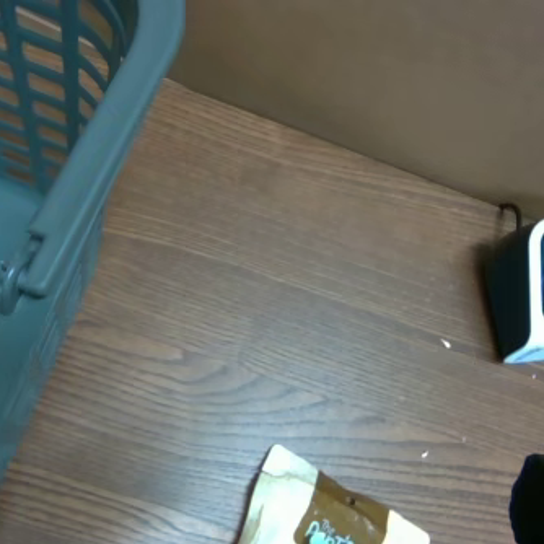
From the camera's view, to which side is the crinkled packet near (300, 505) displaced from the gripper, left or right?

right

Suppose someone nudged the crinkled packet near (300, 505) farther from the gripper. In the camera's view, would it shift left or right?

right

